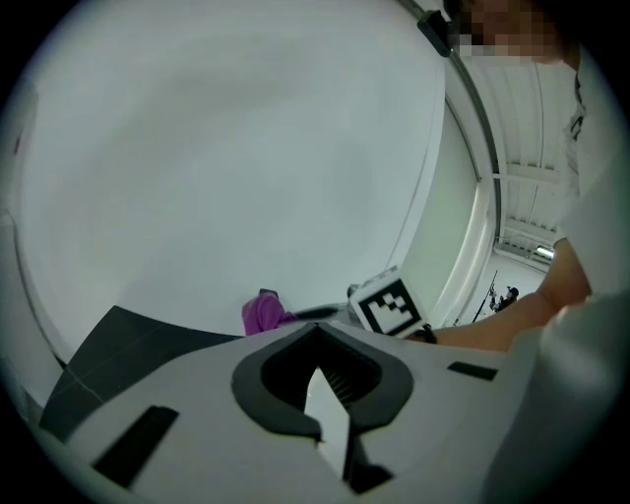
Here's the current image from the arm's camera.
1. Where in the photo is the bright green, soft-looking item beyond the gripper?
The soft-looking item just beyond the gripper is purple, not bright green.
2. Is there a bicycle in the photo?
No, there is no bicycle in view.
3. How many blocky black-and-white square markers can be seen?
Just one
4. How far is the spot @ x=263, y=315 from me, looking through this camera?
Around 19.7 cm.
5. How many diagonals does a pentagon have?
Five diagonals
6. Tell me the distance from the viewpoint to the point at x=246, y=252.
31.0 cm.
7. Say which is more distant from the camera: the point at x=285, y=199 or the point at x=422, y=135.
I'd go with the point at x=422, y=135.
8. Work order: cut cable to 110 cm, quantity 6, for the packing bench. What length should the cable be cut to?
The cable should be cut to 110 cm.
